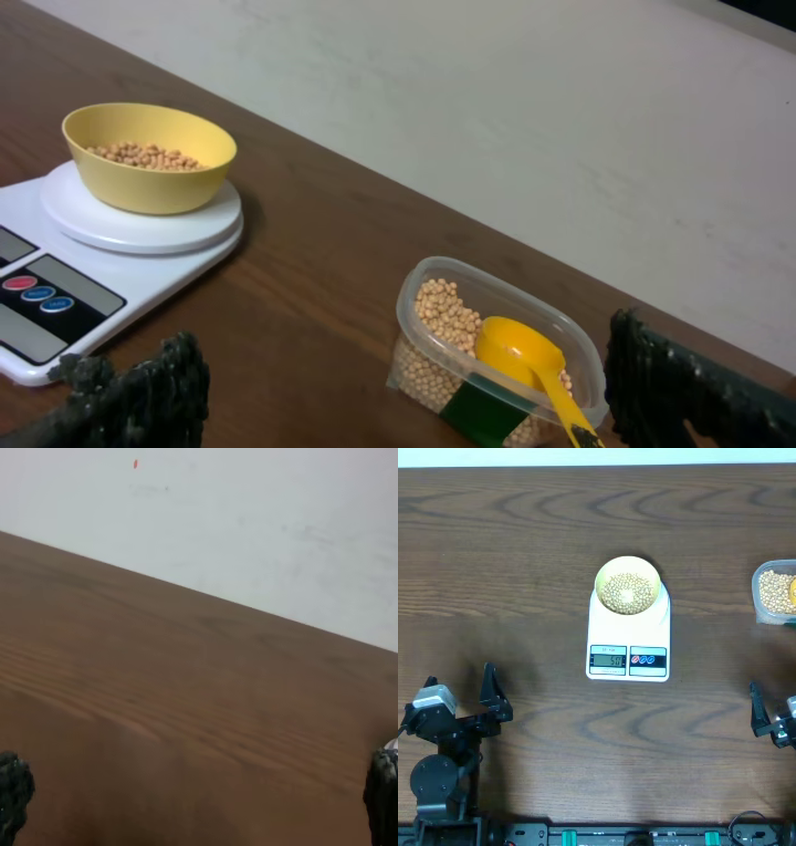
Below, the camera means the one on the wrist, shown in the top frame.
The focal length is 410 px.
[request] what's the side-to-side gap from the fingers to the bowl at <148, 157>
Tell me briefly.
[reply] Just about 20.6 cm to the left.
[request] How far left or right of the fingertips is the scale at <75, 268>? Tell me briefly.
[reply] From here, 21.0 cm to the left.
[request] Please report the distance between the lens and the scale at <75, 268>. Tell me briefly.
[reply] About 26.2 cm.
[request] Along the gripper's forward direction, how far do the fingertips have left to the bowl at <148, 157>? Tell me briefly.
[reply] Something like 25.1 cm.
